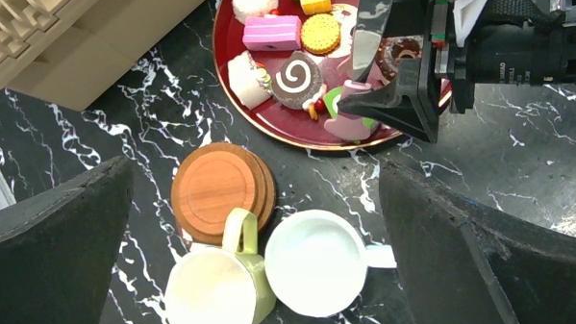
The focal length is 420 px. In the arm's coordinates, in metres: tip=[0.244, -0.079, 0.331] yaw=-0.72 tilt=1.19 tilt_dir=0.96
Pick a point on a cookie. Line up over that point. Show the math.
Cookie: pixel (320, 36)
Going straight down, the gripper lands at: (326, 212)
Gap right in the picture ≈ -0.006 m
Gap up in the picture ≈ 0.207 m
Picture right, in the arm's axes = (cos(yaw), sin(yaw)) = (cos(-0.72), sin(-0.72)) = (0.752, -0.659)
Picture up, in the arm's axes = (-sin(yaw), cos(yaw)) = (0.659, 0.752)
Move = gap right · picture right + gap up · picture up = -0.006 · (0.752, -0.659) + 0.207 · (0.659, 0.752) = (0.132, 0.160) m
Goal = tip + move = (0.244, -0.079) + (0.132, 0.160) = (0.376, 0.081) m
Distance to move = √(0.132² + 0.160²) = 0.207 m
Lined up before moving (within 0.02 m)? 0.207 ≥ 0.02, so no
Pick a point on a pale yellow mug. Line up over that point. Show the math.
Pale yellow mug: pixel (218, 299)
Going straight down, the gripper lands at: (326, 212)
Gap right in the picture ≈ -0.092 m
Gap up in the picture ≈ -0.073 m
Picture right, in the arm's axes = (cos(yaw), sin(yaw)) = (cos(-0.72), sin(-0.72)) = (0.752, -0.659)
Picture up, in the arm's axes = (-sin(yaw), cos(yaw)) = (0.659, 0.752)
Move = gap right · picture right + gap up · picture up = -0.092 · (0.752, -0.659) + (-0.073) · (0.659, 0.752) = (-0.117, 0.006) m
Goal = tip + move = (0.244, -0.079) + (-0.117, 0.006) = (0.127, -0.073) m
Distance to move = √((-0.117)² + 0.006²) = 0.117 m
Lined up before moving (within 0.02 m)? 0.117 ≥ 0.02, so no
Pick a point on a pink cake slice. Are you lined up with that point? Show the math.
Pink cake slice: pixel (272, 31)
Going straight down, the gripper lands at: (326, 212)
Gap right in the picture ≈ -0.060 m
Gap up in the picture ≈ 0.213 m
Picture right, in the arm's axes = (cos(yaw), sin(yaw)) = (cos(-0.72), sin(-0.72)) = (0.752, -0.659)
Picture up, in the arm's axes = (-sin(yaw), cos(yaw)) = (0.659, 0.752)
Move = gap right · picture right + gap up · picture up = -0.060 · (0.752, -0.659) + 0.213 · (0.659, 0.752) = (0.095, 0.200) m
Goal = tip + move = (0.244, -0.079) + (0.095, 0.200) = (0.339, 0.121) m
Distance to move = √(0.095² + 0.200²) = 0.221 m
Lined up (within 0.02 m)? 0.221 ≥ 0.02, so no
